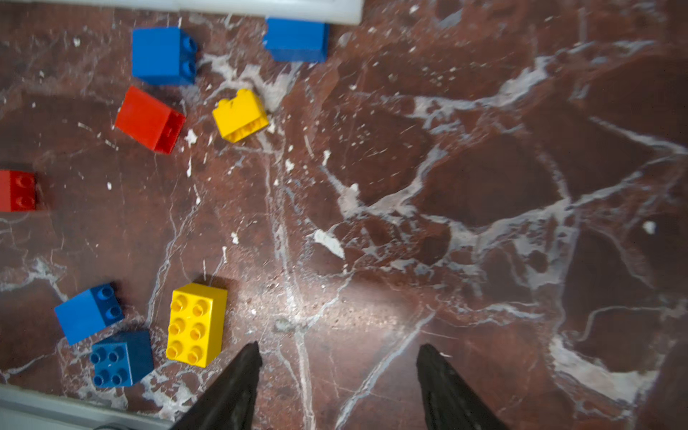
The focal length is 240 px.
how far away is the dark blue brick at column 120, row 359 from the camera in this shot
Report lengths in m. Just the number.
0.183
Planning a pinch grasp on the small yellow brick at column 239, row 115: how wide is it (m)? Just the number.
0.035
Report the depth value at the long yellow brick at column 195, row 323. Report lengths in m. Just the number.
0.175
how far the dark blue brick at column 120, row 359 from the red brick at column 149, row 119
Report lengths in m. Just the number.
0.170
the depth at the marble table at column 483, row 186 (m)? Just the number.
0.163
